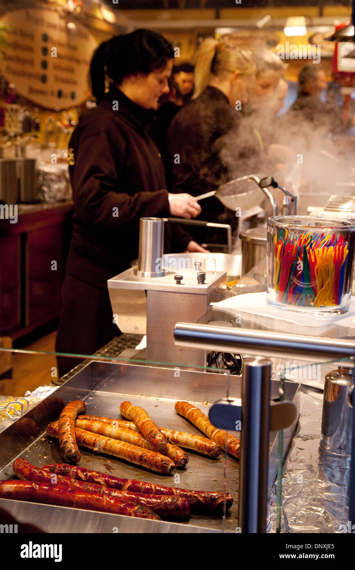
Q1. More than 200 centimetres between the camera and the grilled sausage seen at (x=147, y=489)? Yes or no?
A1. no

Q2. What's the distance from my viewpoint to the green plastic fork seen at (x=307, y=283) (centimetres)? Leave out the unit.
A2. 111.7

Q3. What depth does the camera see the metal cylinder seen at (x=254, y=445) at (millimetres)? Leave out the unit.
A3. 953

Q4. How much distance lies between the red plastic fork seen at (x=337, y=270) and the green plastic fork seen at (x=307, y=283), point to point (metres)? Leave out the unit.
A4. 0.041

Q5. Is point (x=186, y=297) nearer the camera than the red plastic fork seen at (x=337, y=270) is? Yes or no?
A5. no

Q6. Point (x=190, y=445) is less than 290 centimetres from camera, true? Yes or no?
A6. yes

